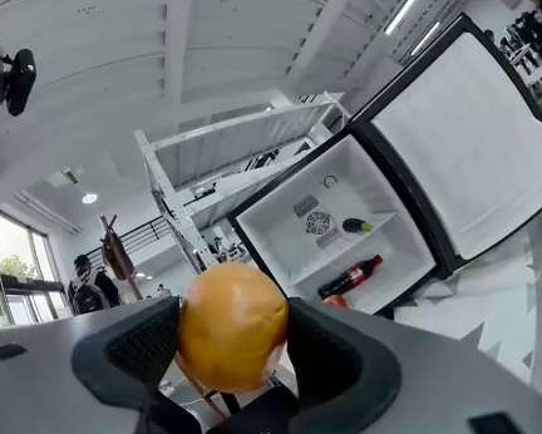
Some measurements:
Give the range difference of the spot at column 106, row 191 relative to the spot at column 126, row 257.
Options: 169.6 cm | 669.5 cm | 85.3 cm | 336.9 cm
336.9 cm
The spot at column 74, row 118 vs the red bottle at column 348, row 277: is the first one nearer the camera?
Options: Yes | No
No
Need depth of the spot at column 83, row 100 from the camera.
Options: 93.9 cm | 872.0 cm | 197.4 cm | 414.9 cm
93.9 cm
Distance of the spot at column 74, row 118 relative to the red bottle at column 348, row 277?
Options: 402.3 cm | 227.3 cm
227.3 cm
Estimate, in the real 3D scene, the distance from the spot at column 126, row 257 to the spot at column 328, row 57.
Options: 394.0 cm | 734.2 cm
394.0 cm
